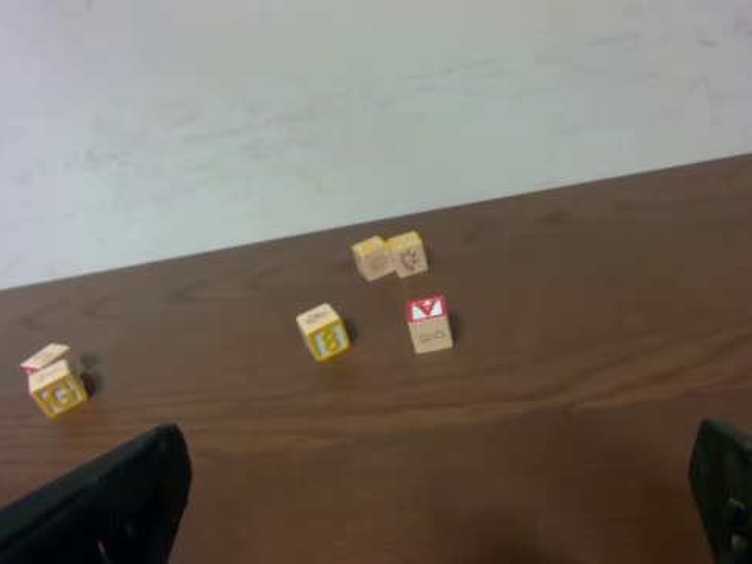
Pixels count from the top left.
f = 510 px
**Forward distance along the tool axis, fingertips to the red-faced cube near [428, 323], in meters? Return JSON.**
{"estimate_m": 0.25}

